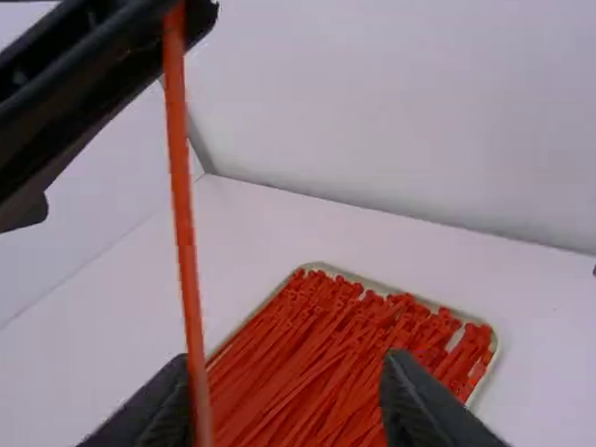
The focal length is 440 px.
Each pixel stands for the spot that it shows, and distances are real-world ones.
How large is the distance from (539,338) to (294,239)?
344mm

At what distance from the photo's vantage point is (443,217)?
1.955ft

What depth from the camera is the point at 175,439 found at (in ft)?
0.256

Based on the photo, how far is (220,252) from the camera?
0.680 m

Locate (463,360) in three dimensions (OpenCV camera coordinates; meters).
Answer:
(0.149, 0.123, 0.400)

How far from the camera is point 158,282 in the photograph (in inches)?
26.15

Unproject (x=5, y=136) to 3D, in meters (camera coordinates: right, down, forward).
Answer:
(-0.048, -0.014, 0.070)

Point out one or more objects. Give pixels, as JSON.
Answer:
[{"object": "tie", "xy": [182, 232]}]

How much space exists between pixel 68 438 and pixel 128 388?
76 millimetres

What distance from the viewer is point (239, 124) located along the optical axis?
0.781 m

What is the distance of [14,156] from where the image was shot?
76mm

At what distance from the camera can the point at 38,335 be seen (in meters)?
0.652

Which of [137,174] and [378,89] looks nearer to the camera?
[378,89]

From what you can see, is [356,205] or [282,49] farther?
[356,205]

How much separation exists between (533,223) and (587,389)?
20.5cm

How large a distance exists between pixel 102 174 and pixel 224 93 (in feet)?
0.858

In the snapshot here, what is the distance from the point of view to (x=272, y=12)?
0.578 metres

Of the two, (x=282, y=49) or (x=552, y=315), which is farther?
(x=282, y=49)
